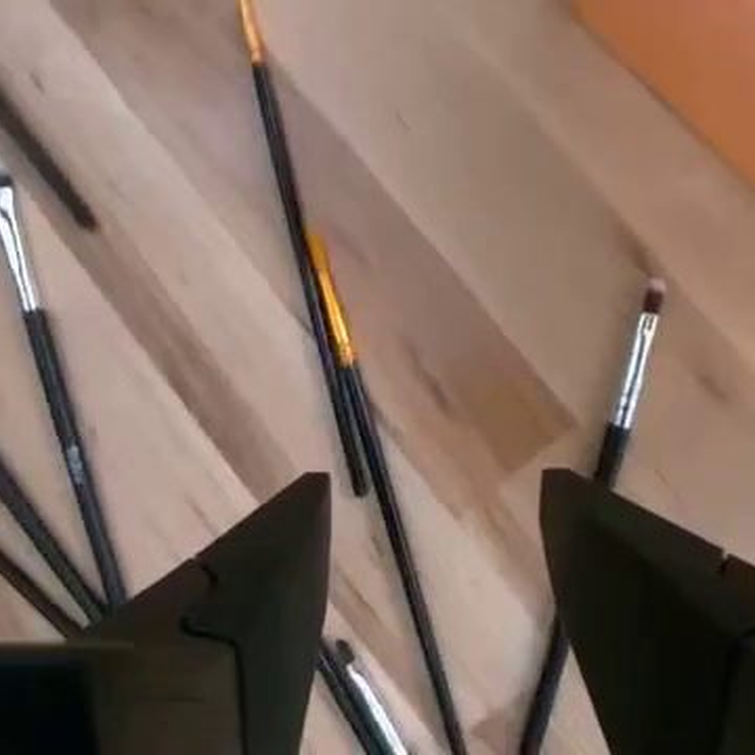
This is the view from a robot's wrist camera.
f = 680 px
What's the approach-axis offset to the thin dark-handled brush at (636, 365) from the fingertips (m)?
0.075m.
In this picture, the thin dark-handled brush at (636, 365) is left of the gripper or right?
Right.
